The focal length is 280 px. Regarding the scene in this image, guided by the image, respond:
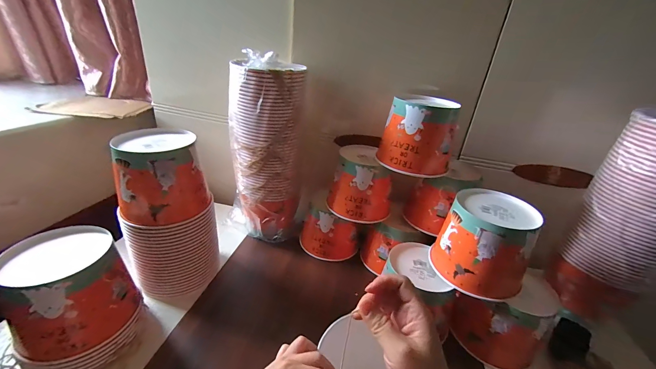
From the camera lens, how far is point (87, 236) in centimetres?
43.8

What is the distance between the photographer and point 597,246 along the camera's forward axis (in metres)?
0.552

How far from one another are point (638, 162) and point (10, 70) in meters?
2.189

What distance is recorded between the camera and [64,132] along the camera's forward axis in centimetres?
73.8

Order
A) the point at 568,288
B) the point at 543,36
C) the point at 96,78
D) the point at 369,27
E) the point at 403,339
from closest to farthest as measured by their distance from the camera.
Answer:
the point at 403,339 → the point at 568,288 → the point at 543,36 → the point at 369,27 → the point at 96,78

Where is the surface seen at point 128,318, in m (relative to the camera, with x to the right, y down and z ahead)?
(-0.333, 0.224, 0.466)

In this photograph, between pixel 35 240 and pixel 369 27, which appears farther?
pixel 369 27

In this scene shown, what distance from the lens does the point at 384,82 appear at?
0.935m

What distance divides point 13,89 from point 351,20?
125.9cm

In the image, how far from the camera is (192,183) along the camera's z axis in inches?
20.21

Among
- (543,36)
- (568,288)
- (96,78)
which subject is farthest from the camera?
(96,78)

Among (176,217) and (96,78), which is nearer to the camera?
(176,217)

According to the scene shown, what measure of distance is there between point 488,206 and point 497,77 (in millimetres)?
487

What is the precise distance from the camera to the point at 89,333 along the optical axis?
0.416 meters

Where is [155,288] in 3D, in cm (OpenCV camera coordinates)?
(-33.8, 20.5, 54.8)

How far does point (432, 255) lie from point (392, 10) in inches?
30.14

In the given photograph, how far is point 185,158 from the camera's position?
0.488 m

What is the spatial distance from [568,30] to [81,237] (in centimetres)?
110.4

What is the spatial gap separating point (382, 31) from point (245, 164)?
0.625 meters

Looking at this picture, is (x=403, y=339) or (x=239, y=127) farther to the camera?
(x=239, y=127)

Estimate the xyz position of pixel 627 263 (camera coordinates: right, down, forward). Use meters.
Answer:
(0.553, 0.145, 0.515)

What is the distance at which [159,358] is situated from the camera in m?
0.461

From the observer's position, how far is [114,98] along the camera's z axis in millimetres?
1018
